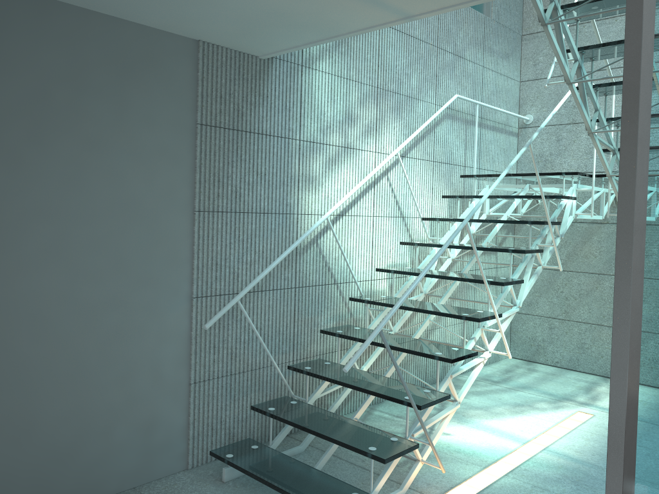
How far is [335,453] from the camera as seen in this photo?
114 inches

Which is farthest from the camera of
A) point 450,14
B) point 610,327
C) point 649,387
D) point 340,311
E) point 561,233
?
point 610,327

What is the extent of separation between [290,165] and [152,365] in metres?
1.23

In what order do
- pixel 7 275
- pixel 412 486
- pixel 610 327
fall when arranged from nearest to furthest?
pixel 7 275 < pixel 412 486 < pixel 610 327

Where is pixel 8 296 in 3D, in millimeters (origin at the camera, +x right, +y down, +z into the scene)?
(-1178, 256, 2094)

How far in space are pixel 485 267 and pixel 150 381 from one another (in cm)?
300

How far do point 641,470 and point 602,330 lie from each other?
3745mm

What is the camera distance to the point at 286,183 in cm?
305

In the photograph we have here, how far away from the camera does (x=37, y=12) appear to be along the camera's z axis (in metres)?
2.13

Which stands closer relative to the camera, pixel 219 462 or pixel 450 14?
pixel 219 462

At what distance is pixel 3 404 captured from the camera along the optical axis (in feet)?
6.87

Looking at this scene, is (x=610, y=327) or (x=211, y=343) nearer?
(x=211, y=343)

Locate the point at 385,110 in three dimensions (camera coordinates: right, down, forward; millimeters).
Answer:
(355, -746, 3636)

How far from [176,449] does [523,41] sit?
4.26 m

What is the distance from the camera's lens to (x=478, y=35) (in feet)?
14.6

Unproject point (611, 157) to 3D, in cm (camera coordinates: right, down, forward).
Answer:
(179, -45, 363)

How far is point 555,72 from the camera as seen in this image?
4.77 m

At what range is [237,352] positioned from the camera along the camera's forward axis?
9.36 feet

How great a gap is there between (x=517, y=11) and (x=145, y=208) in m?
3.84

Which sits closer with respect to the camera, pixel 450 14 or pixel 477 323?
pixel 450 14

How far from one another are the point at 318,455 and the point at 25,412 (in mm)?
1389

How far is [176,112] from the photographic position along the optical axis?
8.42ft

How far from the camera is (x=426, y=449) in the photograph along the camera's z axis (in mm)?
2600
